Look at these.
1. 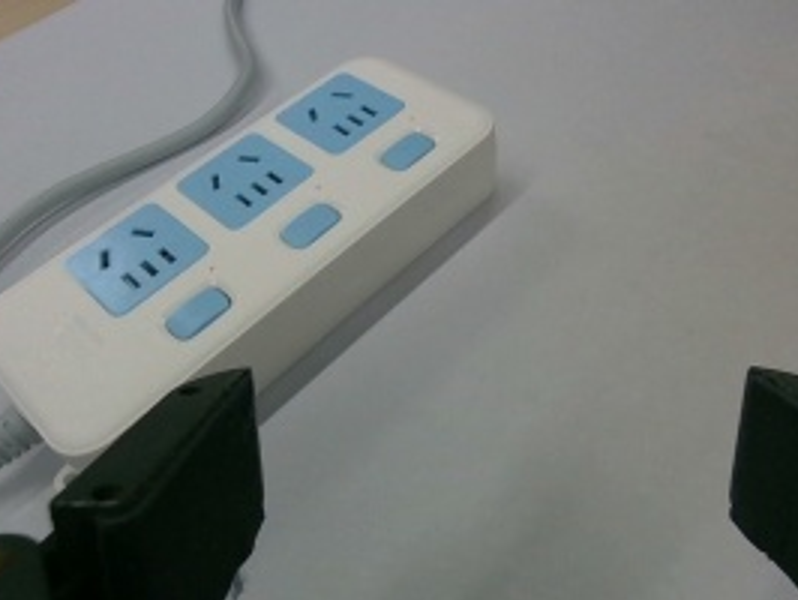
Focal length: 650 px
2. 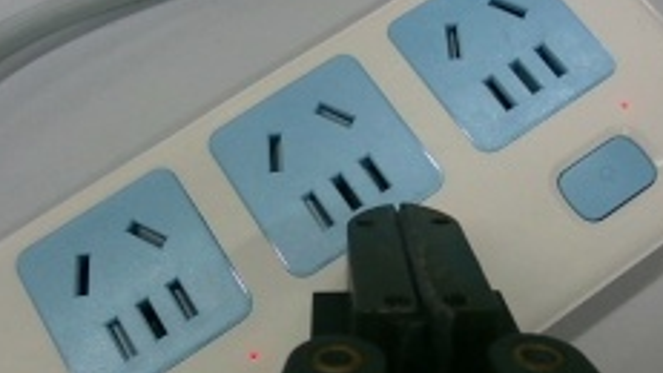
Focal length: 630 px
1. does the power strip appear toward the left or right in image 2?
right
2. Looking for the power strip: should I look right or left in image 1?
left
